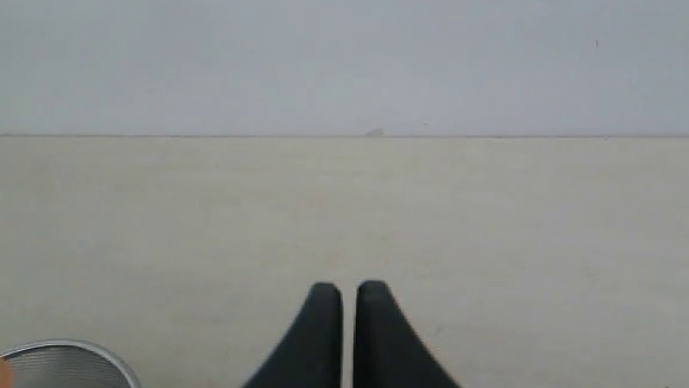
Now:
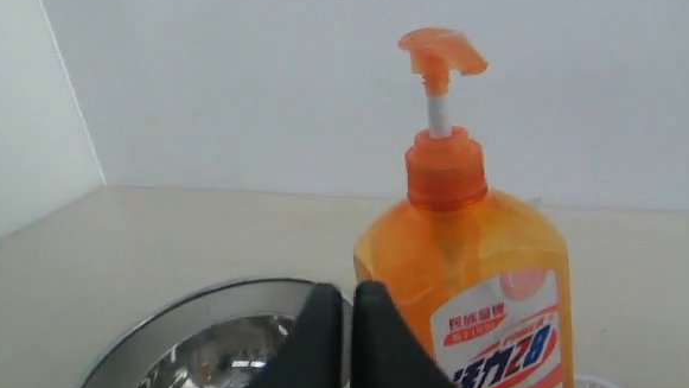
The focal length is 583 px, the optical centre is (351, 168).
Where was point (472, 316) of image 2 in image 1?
out of view
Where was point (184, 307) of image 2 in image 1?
out of view
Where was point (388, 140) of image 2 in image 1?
[203, 81]
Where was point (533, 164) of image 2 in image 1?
[372, 99]
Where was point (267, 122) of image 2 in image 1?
[50, 66]
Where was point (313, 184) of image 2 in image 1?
[132, 130]
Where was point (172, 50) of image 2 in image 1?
out of view
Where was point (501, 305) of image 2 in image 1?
out of view
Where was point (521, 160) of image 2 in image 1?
[358, 96]
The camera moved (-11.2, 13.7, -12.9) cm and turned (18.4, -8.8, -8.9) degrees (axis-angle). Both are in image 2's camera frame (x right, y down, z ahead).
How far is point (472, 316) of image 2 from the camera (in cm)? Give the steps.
Same point in image 1: out of view, so can't triangulate
Estimated depth ≈ 25.4 cm
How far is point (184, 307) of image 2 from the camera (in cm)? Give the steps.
Same point in image 1: out of view, so can't triangulate
Estimated depth ≈ 52.5 cm
